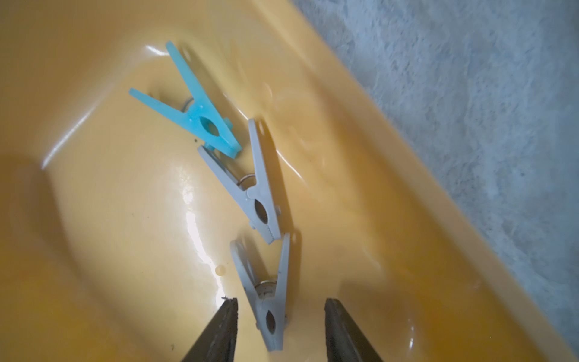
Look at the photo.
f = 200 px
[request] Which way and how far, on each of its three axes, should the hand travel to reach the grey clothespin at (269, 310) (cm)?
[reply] Left: 0.7 centimeters, down: 1.4 centimeters, forward: 0.8 centimeters.
